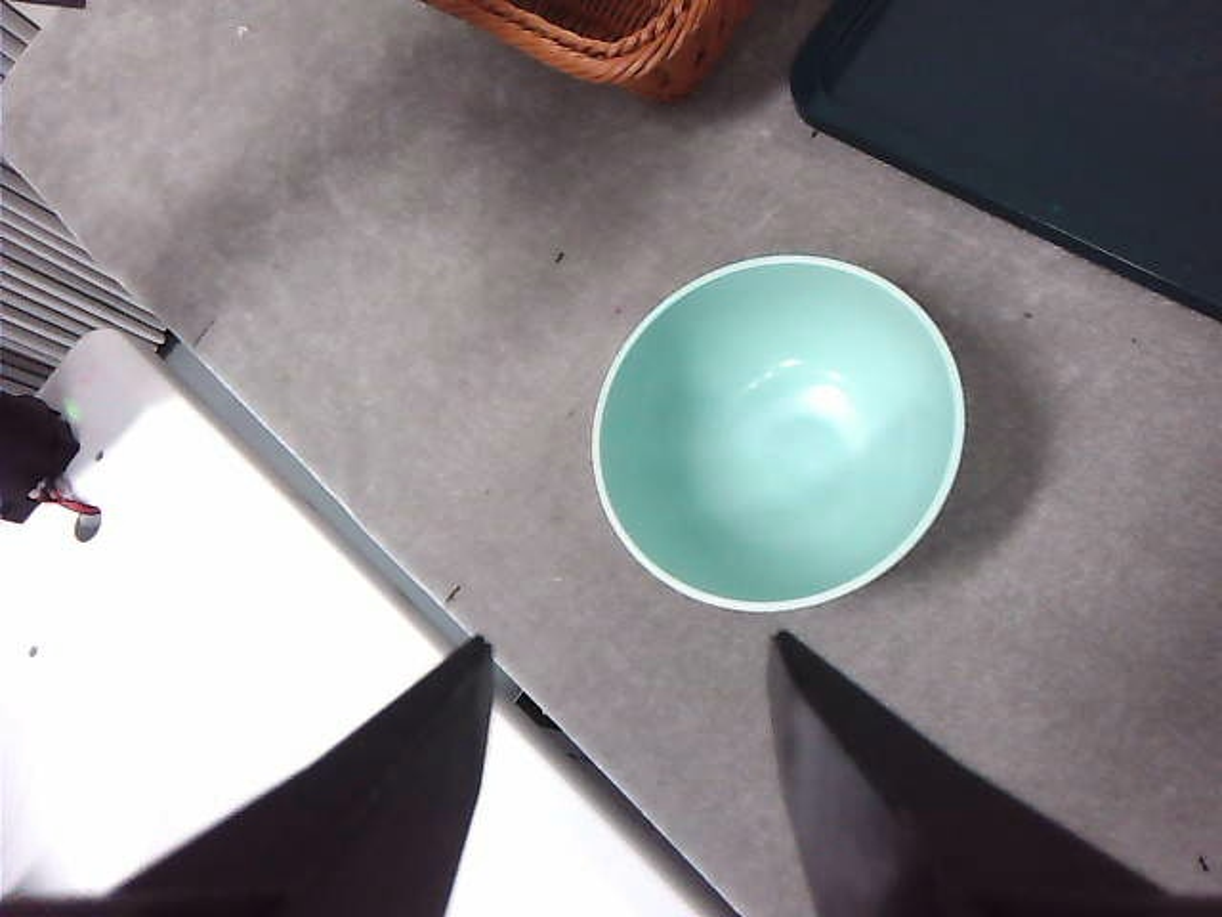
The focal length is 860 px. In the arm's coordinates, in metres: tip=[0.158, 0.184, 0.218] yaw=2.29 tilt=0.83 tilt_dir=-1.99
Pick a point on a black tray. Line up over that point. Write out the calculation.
Black tray: at (1066, 115)
Where the gripper would land: (863, 734)
Error right in the picture: about 0.095 m
Error up in the picture: about 0.218 m
Picture right, in the arm's axes = (cos(yaw), sin(yaw)) = (cos(2.29), sin(2.29)) = (-0.659, 0.752)
Picture up, in the arm's axes = (-sin(yaw), cos(yaw)) = (-0.752, -0.659)
Move = error right * picture right + error up * picture up = 0.095 * (-0.659, 0.752) + 0.218 * (-0.752, -0.659) = (-0.227, -0.072) m
New position = tip + move = (0.158, 0.184) + (-0.227, -0.072) = (-0.069, 0.112) m
Distance to move = sqrt((-0.227)^2 + (-0.072)^2) = 0.238 m
Already lined up (within 0.02 m)? 0.238 >= 0.02, so no
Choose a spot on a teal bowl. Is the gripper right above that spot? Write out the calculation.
Teal bowl: at (778, 419)
Where the gripper would land: (863, 734)
Error right in the picture: about -0.020 m
Error up in the picture: about 0.116 m
Picture right, in the arm's axes = (cos(yaw), sin(yaw)) = (cos(2.29), sin(2.29)) = (-0.659, 0.752)
Picture up, in the arm's axes = (-sin(yaw), cos(yaw)) = (-0.752, -0.659)
Move = error right * picture right + error up * picture up = -0.020 * (-0.659, 0.752) + 0.116 * (-0.752, -0.659) = (-0.074, -0.091) m
New position = tip + move = (0.158, 0.184) + (-0.074, -0.091) = (0.084, 0.093) m
Distance to move = sqrt((-0.074)^2 + (-0.091)^2) = 0.117 m
Lined up (within 0.02 m)? 0.117 >= 0.02, so no
